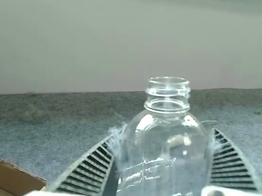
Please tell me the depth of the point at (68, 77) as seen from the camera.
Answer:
The point at (68, 77) sits 448 mm from the camera.
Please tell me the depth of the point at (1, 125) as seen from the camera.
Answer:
The point at (1, 125) sits 343 mm from the camera.
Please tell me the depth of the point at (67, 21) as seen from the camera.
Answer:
The point at (67, 21) sits 395 mm from the camera.
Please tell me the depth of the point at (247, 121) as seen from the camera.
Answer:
The point at (247, 121) sits 443 mm from the camera.
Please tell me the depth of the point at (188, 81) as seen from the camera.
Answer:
The point at (188, 81) sits 537 mm from the camera.
